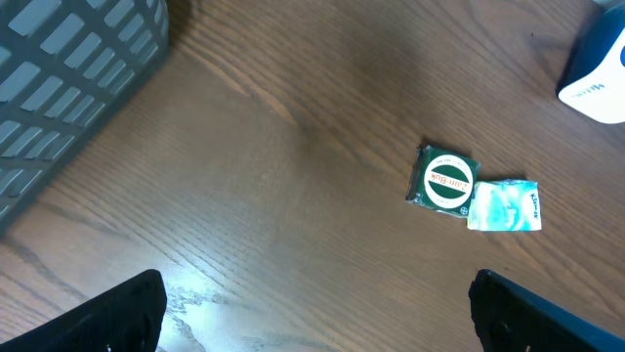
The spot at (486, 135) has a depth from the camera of 0.372 meters.
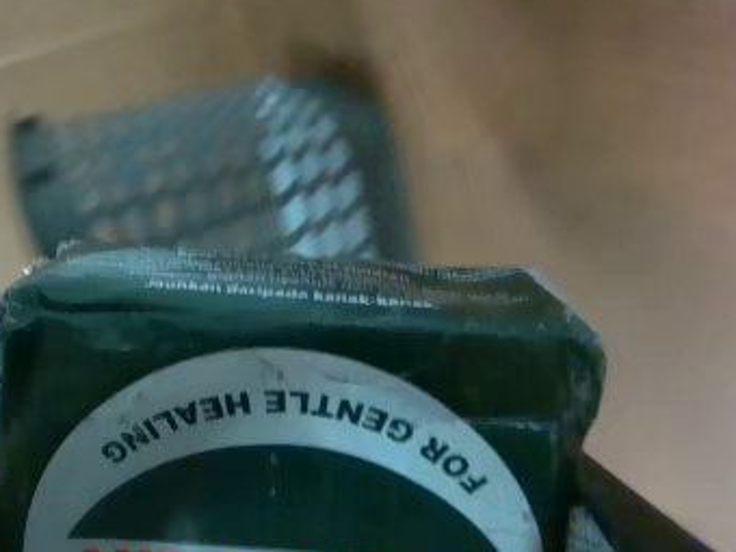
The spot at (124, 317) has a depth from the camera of 0.068 meters.
